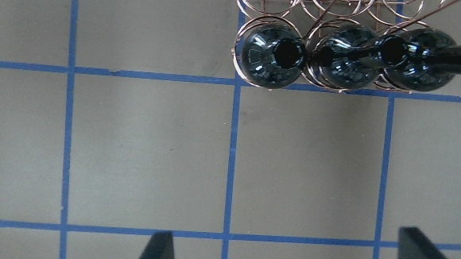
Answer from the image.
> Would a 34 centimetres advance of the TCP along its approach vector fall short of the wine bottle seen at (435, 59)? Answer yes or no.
no
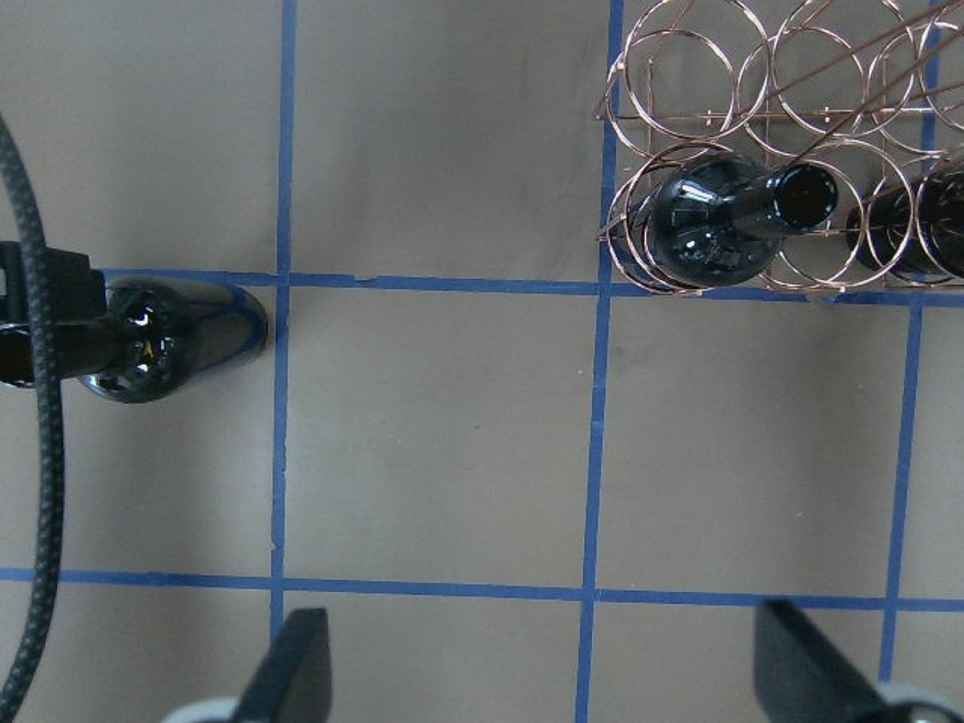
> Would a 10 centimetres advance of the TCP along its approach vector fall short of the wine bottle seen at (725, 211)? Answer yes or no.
yes
